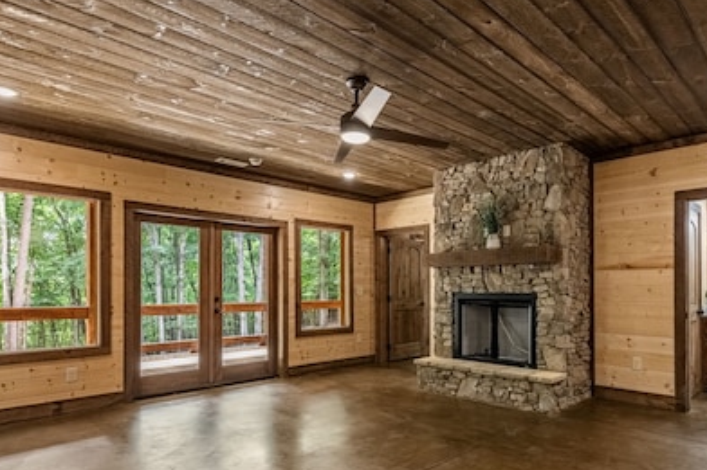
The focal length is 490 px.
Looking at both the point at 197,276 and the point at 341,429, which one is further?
the point at 197,276

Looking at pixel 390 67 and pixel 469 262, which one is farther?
pixel 469 262

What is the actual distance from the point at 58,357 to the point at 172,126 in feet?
8.49

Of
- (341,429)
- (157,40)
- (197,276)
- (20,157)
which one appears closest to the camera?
(157,40)

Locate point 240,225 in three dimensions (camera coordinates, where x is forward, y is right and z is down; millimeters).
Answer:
(6709, -1469, -82)

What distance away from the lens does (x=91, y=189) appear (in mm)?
5475

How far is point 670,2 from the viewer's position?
2.67 metres

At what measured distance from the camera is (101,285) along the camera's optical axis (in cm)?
544

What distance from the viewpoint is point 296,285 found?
7138mm

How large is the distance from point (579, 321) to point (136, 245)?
501 centimetres

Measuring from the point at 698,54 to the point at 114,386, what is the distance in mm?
6040

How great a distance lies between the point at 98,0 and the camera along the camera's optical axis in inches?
114

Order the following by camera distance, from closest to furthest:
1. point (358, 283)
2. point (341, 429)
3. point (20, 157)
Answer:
point (341, 429) → point (20, 157) → point (358, 283)

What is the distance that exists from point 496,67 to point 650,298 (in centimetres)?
314

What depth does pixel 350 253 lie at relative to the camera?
787cm

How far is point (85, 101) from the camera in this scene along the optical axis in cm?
438

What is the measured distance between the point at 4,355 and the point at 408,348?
18.4ft

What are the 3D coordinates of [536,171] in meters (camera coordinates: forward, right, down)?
(5.28, 1.99, -0.66)

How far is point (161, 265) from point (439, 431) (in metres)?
3.86

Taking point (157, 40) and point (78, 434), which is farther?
point (78, 434)

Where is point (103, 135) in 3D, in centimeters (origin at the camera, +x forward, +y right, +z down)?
(536, -252, -97)

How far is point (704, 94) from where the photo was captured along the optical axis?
3865mm

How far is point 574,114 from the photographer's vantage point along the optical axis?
4.32 meters
